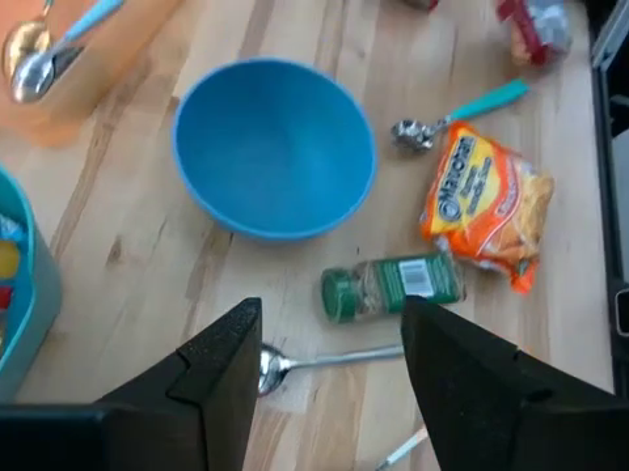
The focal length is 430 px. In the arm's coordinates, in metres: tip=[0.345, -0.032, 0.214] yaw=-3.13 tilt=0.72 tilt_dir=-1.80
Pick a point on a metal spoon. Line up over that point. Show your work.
Metal spoon: at (274, 364)
Spot straight below the gripper: (248, 365)
Error right in the picture ≈ 0.019 m
Error up in the picture ≈ 0.000 m
Picture right, in the arm's axes = (cos(yaw), sin(yaw)) = (cos(-3.13), sin(-3.13)) = (-1.000, -0.012)
Picture up, in the arm's axes = (-sin(yaw), cos(yaw)) = (0.012, -1.000)
Move = error right × picture right + error up × picture up = 0.019 × (-1.000, -0.012) + 0.000 × (0.012, -1.000) = (-0.019, 0.000) m
Target = tip + move = (0.345, -0.032) + (-0.019, 0.000) = (0.326, -0.032) m
Distance to move = √((-0.019)² + 0.000²) = 0.019 m
Lined up before moving (within 0.02 m)? 0.019 < 0.02, so yes
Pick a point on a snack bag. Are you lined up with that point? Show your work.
Snack bag: at (490, 194)
Spot straight below the gripper: (248, 365)
Error right in the picture ≈ 0.204 m
Error up in the picture ≈ 0.144 m
Picture right, in the arm's axes = (cos(yaw), sin(yaw)) = (cos(-3.13), sin(-3.13)) = (-1.000, -0.012)
Picture up, in the arm's axes = (-sin(yaw), cos(yaw)) = (0.012, -1.000)
Move = error right × picture right + error up × picture up = 0.204 × (-1.000, -0.012) + 0.144 × (0.012, -1.000) = (-0.202, -0.146) m
Target = tip + move = (0.345, -0.032) + (-0.202, -0.146) = (0.143, -0.178) m
Distance to move = √((-0.202)² + (-0.146)²) = 0.249 m
Lined up (within 0.02 m)? 0.249 ≥ 0.02, so no
